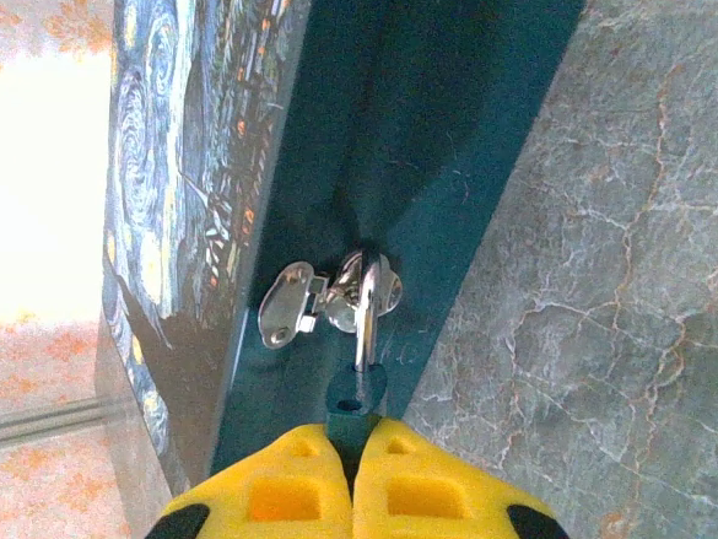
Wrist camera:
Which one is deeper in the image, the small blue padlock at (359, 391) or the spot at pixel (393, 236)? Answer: spot at pixel (393, 236)
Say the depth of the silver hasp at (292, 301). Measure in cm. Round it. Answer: 10
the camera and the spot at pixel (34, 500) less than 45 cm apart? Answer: No
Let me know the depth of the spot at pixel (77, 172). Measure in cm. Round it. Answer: 51
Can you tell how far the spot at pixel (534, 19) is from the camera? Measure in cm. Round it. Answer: 11
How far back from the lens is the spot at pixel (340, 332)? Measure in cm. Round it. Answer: 12
